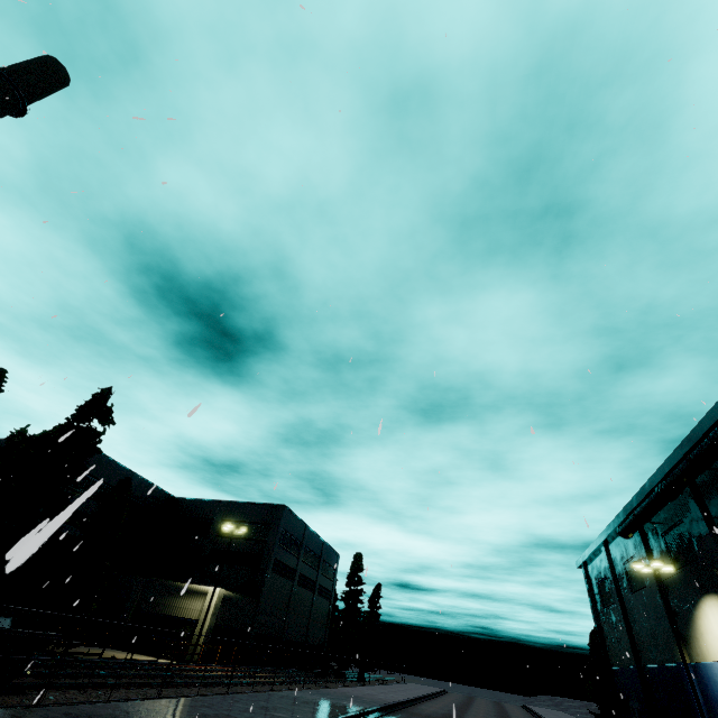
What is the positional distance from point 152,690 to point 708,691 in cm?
3364

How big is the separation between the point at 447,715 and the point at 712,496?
24.4m

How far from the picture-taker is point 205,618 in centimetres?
2916

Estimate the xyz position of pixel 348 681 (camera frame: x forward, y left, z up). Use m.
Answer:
(37.12, 1.10, -33.35)

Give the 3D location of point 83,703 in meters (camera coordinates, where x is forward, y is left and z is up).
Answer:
(11.44, 8.77, -10.99)

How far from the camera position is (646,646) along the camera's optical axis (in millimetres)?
31594

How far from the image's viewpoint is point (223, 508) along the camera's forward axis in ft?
149

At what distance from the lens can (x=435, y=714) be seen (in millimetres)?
26609

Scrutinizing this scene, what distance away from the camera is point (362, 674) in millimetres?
40844

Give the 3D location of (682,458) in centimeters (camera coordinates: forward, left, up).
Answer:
(2355, -2123, -651)

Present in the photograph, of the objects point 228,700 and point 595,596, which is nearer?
point 228,700

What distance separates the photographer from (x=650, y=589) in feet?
100

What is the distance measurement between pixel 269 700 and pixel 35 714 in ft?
39.3

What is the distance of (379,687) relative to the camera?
38.4 m

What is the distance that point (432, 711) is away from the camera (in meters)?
27.6

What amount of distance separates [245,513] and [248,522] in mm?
1323

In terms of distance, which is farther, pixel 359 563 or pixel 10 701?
pixel 359 563

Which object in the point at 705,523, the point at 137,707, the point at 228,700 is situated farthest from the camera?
the point at 705,523

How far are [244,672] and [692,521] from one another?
34333mm

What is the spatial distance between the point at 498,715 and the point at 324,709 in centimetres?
2786

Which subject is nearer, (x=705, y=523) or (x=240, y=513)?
(x=705, y=523)

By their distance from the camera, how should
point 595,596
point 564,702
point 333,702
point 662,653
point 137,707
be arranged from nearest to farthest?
point 137,707, point 333,702, point 662,653, point 595,596, point 564,702

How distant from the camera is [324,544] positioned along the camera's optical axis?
55625mm
